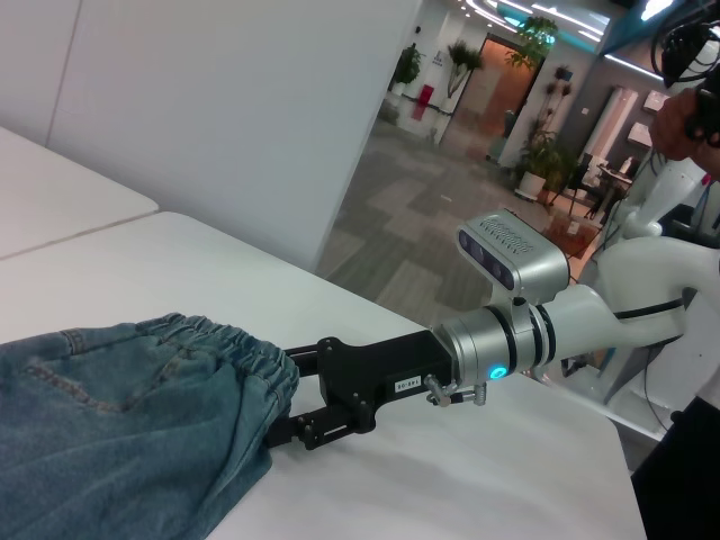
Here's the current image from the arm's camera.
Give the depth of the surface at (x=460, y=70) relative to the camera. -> 4860 millimeters.
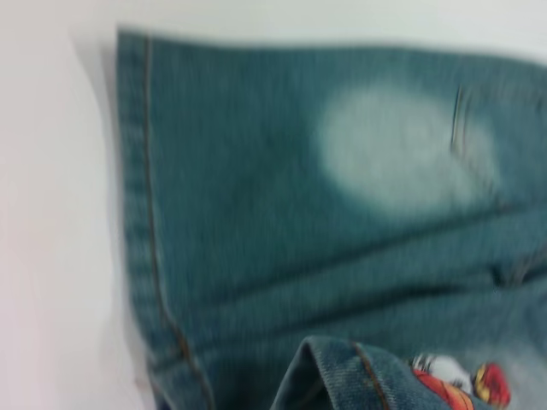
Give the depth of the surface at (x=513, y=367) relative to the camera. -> 316 millimeters.
